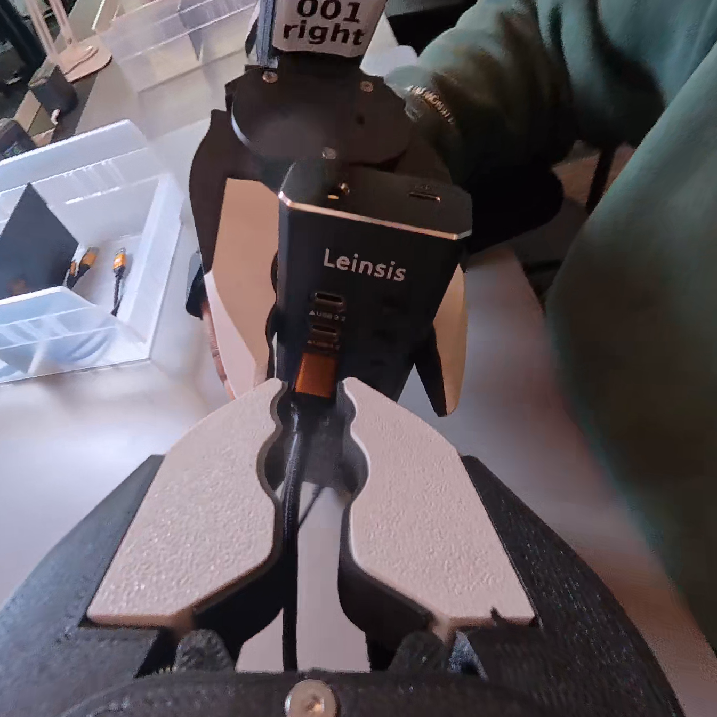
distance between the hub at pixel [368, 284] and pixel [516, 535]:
0.076 meters
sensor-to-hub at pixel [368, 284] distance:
0.126 meters
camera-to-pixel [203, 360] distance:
0.361 meters
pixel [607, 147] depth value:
0.381 meters
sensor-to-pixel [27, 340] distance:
0.336 meters
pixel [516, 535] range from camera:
0.076 meters
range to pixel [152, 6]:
0.729 meters
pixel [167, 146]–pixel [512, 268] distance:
0.496 meters
